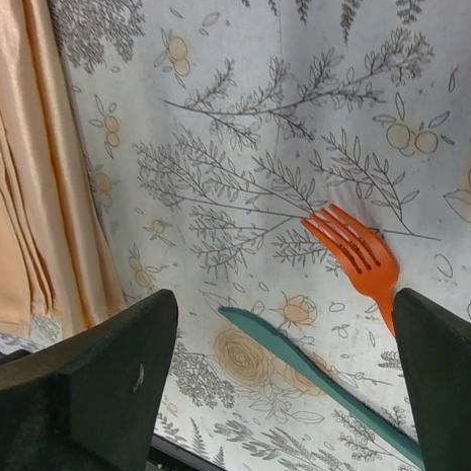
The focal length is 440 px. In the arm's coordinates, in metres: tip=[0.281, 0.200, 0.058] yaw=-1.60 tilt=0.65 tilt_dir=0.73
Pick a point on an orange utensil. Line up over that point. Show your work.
Orange utensil: pixel (362, 252)
Going straight down, the gripper lands at: (338, 246)
Offset right in the image ≈ 0.010 m
Offset up in the image ≈ -0.002 m
Image right, in the arm's axes = (cos(yaw), sin(yaw)) = (cos(-1.60), sin(-1.60)) = (-0.029, -1.000)
Image up, in the arm's axes = (-sin(yaw), cos(yaw)) = (1.000, -0.029)
Move = offset right × image right + offset up × image up = 0.010 × (-0.029, -1.000) + (-0.002) × (1.000, -0.029) = (-0.002, -0.010) m
Goal = tip + move = (0.281, 0.200) + (-0.002, -0.010) = (0.279, 0.190) m
Distance to move = √((-0.002)² + (-0.010)²) = 0.010 m
Lined up to begin with (within 0.02 m)? 0.010 < 0.02, so yes
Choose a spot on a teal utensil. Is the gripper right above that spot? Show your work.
Teal utensil: pixel (245, 320)
Going straight down, the gripper lands at: (338, 246)
Offset right in the image ≈ -0.052 m
Offset up in the image ≈ -0.057 m
Image right, in the arm's axes = (cos(yaw), sin(yaw)) = (cos(-1.60), sin(-1.60)) = (-0.029, -1.000)
Image up, in the arm's axes = (-sin(yaw), cos(yaw)) = (1.000, -0.029)
Move = offset right × image right + offset up × image up = -0.052 × (-0.029, -1.000) + (-0.057) × (1.000, -0.029) = (-0.055, 0.054) m
Goal = tip + move = (0.281, 0.200) + (-0.055, 0.054) = (0.226, 0.254) m
Distance to move = √((-0.055)² + 0.054²) = 0.077 m
Lined up (within 0.02 m)? 0.077 ≥ 0.02, so no
